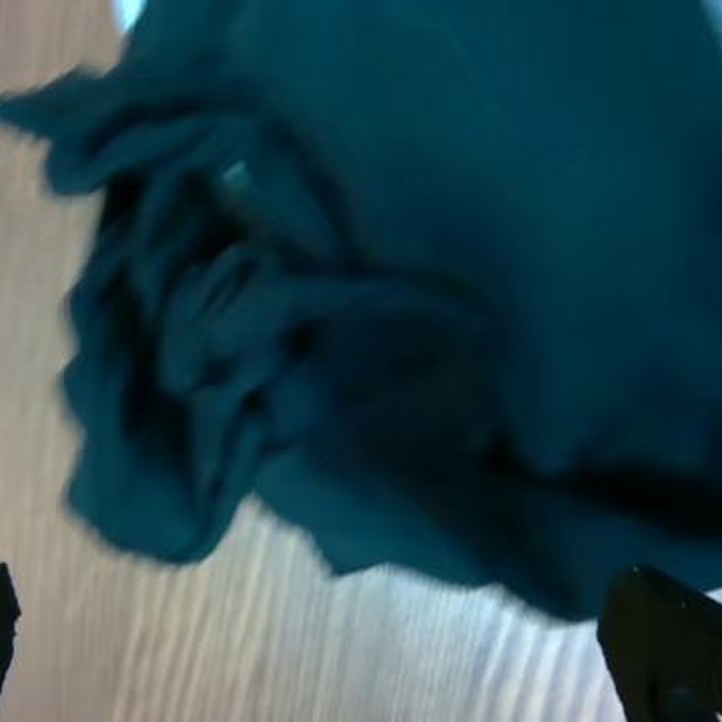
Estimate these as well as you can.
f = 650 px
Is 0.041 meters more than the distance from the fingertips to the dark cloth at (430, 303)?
No
